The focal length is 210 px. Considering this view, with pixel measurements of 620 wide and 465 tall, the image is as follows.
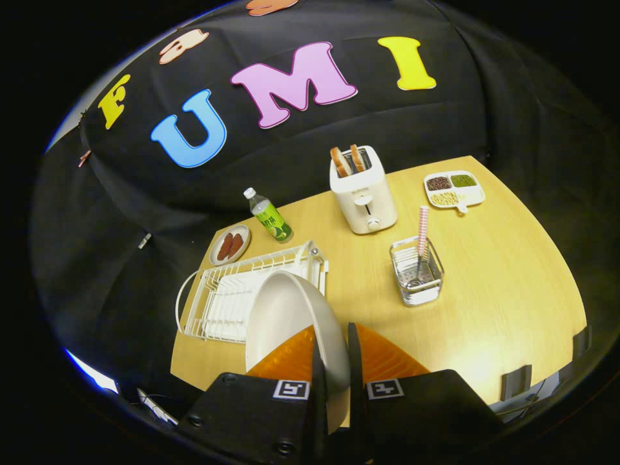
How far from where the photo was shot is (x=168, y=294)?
86.2 cm

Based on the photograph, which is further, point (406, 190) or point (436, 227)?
point (406, 190)

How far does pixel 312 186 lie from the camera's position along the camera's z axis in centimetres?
80.7

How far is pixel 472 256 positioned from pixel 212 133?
87.7 cm

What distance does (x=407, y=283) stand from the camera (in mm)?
352

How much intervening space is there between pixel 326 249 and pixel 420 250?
0.267 meters

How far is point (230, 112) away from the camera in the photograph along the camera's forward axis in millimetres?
574

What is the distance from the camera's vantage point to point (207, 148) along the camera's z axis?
665mm

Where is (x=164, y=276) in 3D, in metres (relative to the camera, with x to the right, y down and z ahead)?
(-0.774, 0.243, 0.890)

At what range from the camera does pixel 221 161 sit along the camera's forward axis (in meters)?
0.717

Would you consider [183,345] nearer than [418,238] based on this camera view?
No

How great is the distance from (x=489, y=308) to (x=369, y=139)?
2.249ft

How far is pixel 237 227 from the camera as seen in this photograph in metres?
0.819

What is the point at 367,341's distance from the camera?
0.108 meters

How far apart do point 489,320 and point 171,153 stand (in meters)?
1.099

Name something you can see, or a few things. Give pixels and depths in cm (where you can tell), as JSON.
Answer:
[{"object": "toaster", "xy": [363, 191], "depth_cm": 41.4}, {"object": "green-labelled bottle", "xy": [268, 216], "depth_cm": 56.6}, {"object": "divided dish", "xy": [454, 188], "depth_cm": 45.4}, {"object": "striped-handled spoon", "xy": [422, 234], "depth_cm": 31.0}, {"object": "wire basket", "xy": [416, 271]}, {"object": "white dish rack", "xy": [224, 294], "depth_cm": 58.3}]

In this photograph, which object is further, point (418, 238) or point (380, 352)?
point (418, 238)

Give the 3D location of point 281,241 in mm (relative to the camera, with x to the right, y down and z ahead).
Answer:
(-86, 30, 636)
